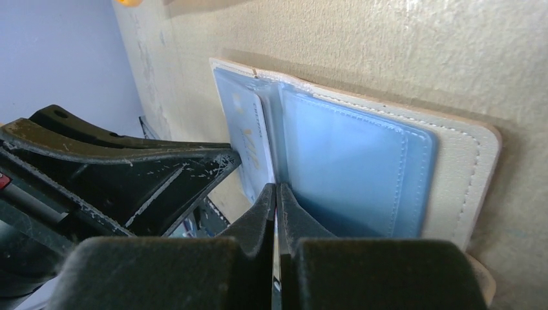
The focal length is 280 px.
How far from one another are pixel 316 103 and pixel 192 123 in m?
0.214

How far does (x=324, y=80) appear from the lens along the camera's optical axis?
4.31 inches

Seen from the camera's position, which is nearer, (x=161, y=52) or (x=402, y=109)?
(x=402, y=109)

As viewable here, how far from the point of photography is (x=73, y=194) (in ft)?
0.490

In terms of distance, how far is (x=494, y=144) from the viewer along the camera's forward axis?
6.5 cm

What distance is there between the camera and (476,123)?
0.067 meters

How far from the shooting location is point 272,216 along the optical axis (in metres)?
0.100

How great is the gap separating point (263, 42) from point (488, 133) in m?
0.105

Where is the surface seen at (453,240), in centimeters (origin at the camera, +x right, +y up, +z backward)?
(5.1, -2.3, -8.1)

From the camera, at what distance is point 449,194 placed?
77 millimetres

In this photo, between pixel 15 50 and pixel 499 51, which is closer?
pixel 499 51

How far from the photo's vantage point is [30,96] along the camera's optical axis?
1.766 feet

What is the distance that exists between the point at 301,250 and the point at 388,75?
0.230ft

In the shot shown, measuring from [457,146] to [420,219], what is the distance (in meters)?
0.028

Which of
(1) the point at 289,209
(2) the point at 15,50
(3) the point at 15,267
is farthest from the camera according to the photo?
(2) the point at 15,50

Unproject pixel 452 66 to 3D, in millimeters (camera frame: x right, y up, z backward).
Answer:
(43, 23, -70)

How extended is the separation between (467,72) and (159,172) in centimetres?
16.1

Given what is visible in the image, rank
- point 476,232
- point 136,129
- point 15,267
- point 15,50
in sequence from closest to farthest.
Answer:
point 476,232
point 15,267
point 15,50
point 136,129

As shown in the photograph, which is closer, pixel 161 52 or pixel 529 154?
pixel 529 154

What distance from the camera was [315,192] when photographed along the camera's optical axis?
131mm

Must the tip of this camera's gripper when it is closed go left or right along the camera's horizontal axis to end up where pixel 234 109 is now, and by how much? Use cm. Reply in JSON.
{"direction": "left", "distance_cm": 2.5}

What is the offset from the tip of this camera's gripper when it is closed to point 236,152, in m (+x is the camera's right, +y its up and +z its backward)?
(-0.027, 0.020, -0.035)

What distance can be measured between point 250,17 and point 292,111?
5.6 cm

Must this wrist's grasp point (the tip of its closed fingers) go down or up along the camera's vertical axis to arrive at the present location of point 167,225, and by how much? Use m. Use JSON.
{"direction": "down", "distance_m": 0.028}

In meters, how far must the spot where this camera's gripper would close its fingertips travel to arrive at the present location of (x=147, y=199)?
0.084

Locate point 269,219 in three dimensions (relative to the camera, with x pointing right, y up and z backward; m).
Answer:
(-0.003, -0.020, -0.095)

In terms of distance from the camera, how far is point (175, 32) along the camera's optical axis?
0.820ft
